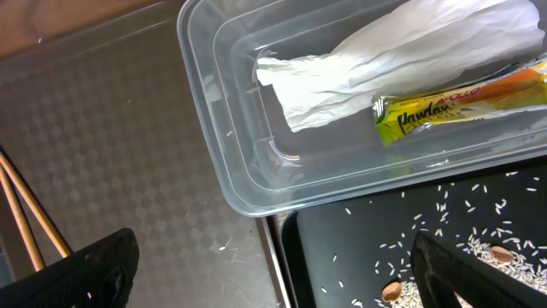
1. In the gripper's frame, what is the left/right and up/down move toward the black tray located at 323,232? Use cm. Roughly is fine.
Move 5 cm to the right and 11 cm down.
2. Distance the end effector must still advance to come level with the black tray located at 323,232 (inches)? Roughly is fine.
5 in or so.
